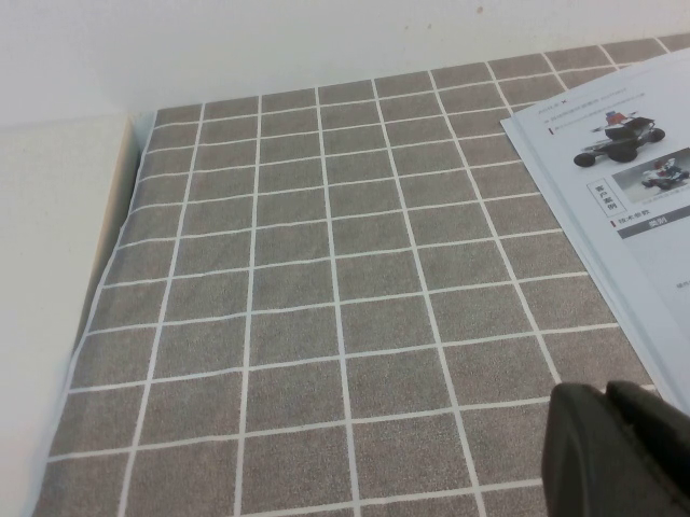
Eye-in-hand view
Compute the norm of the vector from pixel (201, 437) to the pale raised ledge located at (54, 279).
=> They're about 5.4 in apart.
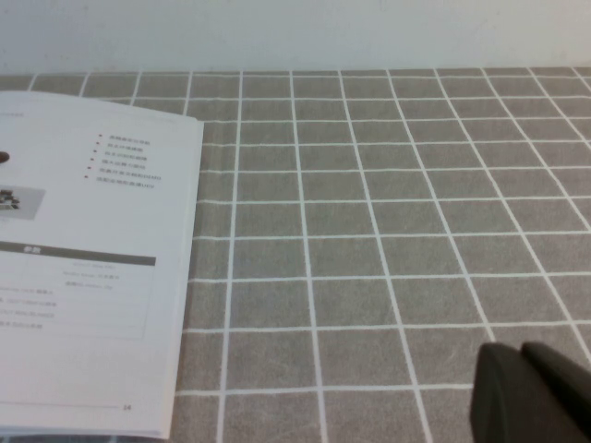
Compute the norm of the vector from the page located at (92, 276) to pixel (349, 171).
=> They're about 8.1 in apart.
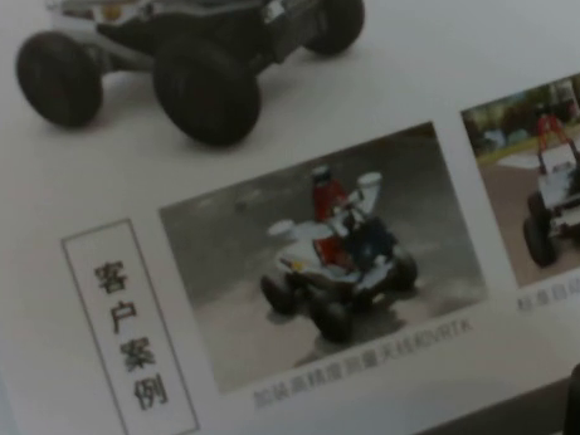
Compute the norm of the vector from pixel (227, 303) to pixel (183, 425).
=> They're about 0.9 in apart.
